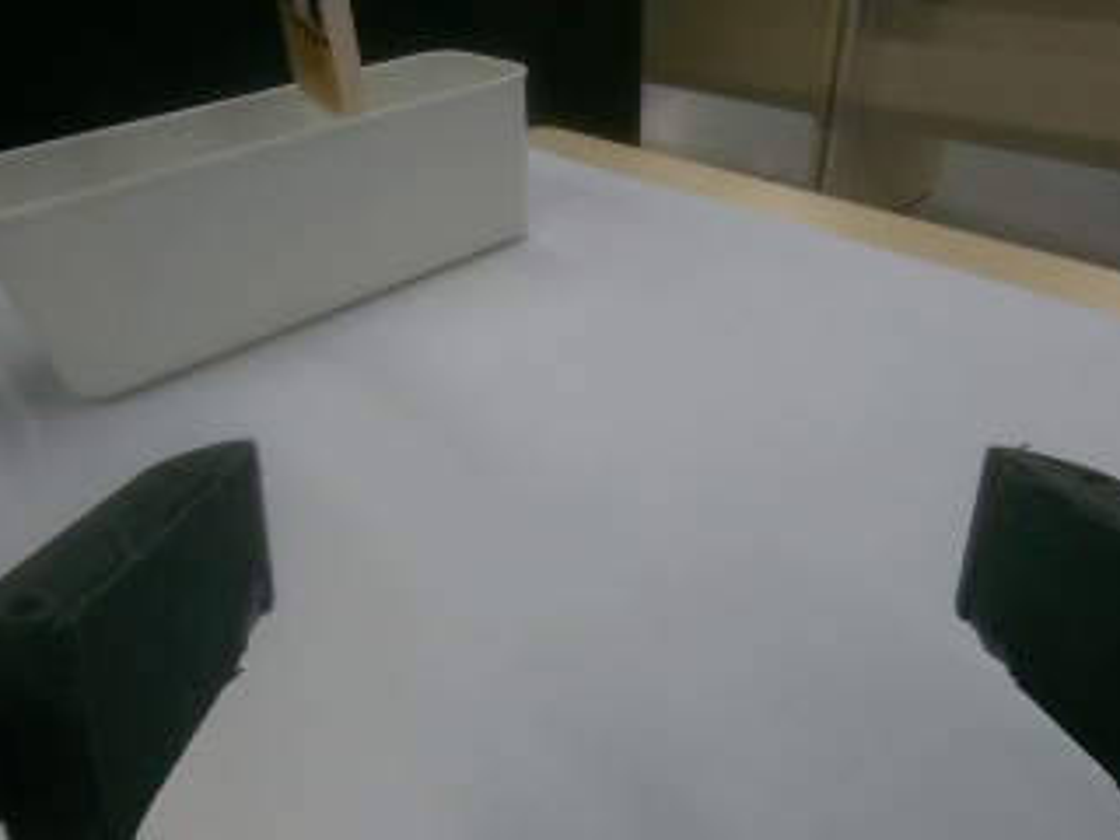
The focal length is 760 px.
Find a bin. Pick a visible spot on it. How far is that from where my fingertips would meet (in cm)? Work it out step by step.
Where the fingertips would meet: pixel (601, 464), depth ~ 11.2 cm
Bin: pixel (236, 211), depth ~ 34.4 cm
Ahead = object depth - fingertip depth = 34.4 - 11.2 = 23.2 cm
Right of the fingertips ~ -14.7 cm
Down from the fingertips ~ -10.1 cm
Distance = sqrt(ahead**2 + right**2 + down**2) = sqrt(23.2**2 + (-14.7)**2 + (-10.1)**2) = 29.3 cm
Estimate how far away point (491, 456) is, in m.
0.303
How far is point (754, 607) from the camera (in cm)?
23.7
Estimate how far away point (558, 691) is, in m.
0.218
